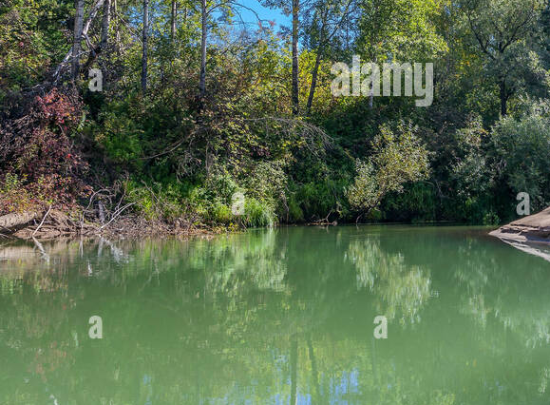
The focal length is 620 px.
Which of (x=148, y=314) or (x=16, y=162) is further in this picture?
(x=16, y=162)

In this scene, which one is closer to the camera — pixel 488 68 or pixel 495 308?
pixel 495 308

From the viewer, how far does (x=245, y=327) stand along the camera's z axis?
20.1 ft

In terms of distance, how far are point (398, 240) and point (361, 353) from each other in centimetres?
960

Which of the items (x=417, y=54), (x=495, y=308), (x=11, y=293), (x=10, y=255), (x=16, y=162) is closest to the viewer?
(x=495, y=308)

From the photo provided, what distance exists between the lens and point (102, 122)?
18230 millimetres

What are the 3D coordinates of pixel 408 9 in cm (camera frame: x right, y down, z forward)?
(468, -677, 2065)

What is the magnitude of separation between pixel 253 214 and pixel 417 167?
5.37 metres

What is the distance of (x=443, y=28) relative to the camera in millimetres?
24875

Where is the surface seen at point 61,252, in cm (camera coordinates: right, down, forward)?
(-374, 83, 1219)

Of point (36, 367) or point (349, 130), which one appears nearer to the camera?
point (36, 367)

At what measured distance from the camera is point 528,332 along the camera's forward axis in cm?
536

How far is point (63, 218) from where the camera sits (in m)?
14.5

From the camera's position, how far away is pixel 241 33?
21.0 metres

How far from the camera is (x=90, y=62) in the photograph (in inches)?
736

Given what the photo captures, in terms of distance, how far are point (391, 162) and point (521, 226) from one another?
220 inches

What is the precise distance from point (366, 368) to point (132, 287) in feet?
14.4

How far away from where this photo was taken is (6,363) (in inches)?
199

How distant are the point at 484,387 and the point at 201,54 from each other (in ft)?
51.8

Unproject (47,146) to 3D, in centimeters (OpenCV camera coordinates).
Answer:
(-517, -137, 1550)

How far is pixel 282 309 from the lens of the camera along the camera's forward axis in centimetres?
691

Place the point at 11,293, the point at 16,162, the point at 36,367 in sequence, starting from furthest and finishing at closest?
the point at 16,162, the point at 11,293, the point at 36,367

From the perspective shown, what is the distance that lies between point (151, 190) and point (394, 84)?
9.65m
